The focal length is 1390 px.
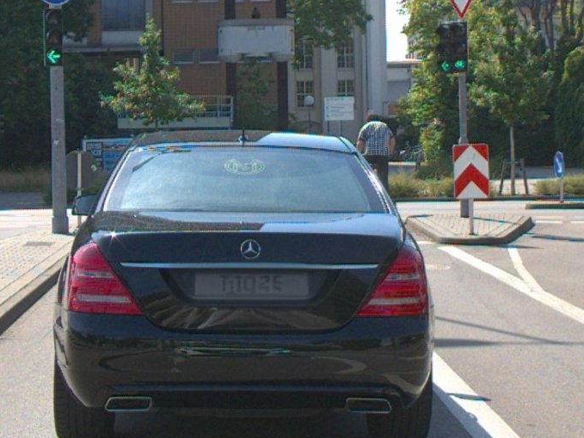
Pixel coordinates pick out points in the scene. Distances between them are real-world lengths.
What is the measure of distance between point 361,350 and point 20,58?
54088mm

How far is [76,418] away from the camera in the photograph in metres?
6.58

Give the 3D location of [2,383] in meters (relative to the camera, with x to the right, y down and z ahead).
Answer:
(-1.77, 0.95, 8.51)

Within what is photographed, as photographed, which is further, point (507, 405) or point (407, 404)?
point (507, 405)

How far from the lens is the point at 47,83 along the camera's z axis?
59.9m

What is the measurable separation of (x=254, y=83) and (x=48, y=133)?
41.9ft

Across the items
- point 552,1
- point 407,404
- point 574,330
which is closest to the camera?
point 407,404

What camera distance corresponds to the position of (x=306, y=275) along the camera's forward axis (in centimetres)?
605

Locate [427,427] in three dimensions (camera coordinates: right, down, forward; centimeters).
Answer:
(65, 95, 678)

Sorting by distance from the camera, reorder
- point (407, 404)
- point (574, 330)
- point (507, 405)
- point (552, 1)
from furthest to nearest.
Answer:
point (552, 1) > point (574, 330) > point (507, 405) > point (407, 404)

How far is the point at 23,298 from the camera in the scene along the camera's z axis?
12.1 m

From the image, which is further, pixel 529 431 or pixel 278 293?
pixel 529 431

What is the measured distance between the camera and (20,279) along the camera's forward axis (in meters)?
13.6

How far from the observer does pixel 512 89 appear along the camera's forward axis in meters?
45.5

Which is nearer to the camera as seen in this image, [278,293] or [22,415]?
[278,293]

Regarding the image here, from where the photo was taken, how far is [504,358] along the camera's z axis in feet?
32.1

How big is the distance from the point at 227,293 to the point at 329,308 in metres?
0.44

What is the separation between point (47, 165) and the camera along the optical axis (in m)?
66.0

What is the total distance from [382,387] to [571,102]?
212ft

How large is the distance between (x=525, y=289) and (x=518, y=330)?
2.98 m

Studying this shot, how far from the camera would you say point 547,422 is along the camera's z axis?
25.1 ft

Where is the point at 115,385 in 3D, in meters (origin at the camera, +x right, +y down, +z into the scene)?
(-0.75, 0.67, 5.93)

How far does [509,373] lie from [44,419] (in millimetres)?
3313
